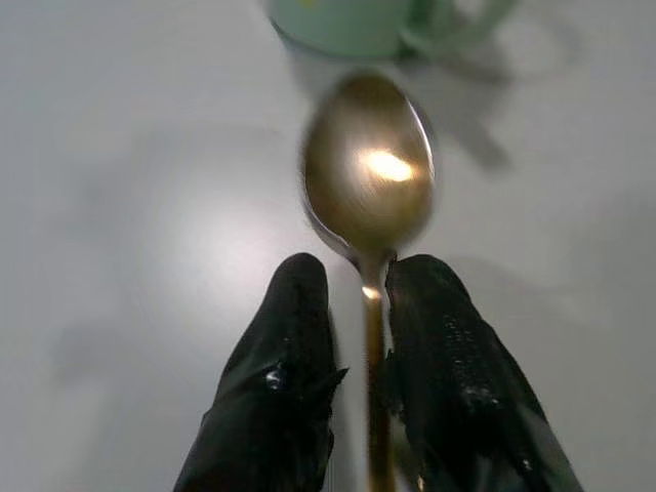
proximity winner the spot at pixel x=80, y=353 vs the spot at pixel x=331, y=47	The spot at pixel x=80, y=353
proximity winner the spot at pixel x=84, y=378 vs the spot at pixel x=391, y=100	The spot at pixel x=84, y=378
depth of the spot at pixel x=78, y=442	99 mm
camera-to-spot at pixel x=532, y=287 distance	114 mm
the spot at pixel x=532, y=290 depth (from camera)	114 mm
